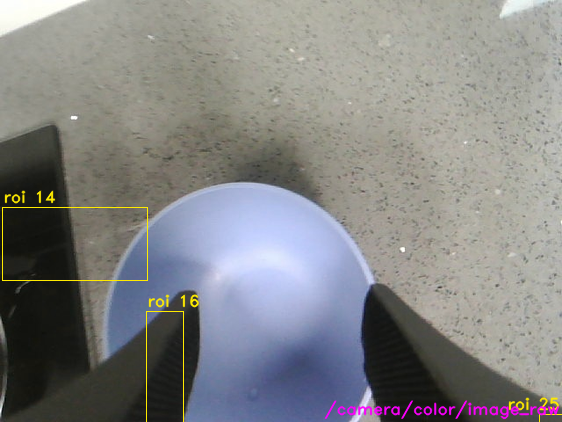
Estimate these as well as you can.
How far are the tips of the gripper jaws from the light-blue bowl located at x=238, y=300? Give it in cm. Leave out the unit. 18.2
